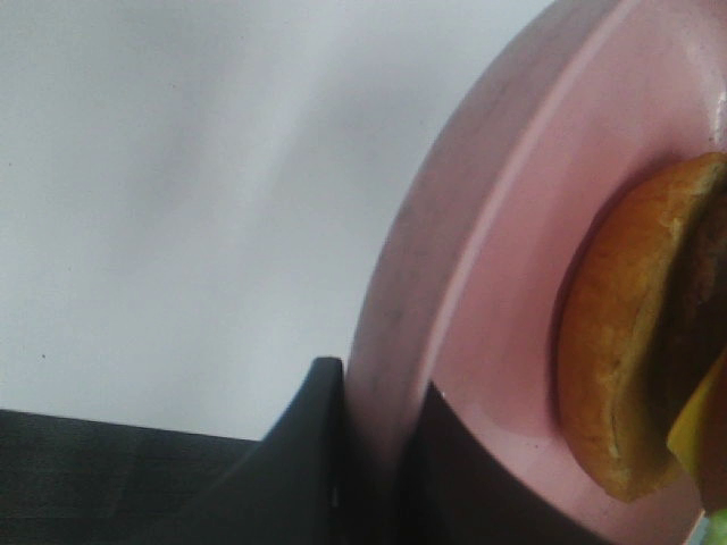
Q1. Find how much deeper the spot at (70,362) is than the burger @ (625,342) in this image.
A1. 0.095 meters

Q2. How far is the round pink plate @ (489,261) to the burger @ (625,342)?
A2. 0.040 meters

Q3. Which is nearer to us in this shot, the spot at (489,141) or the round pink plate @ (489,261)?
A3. The spot at (489,141)

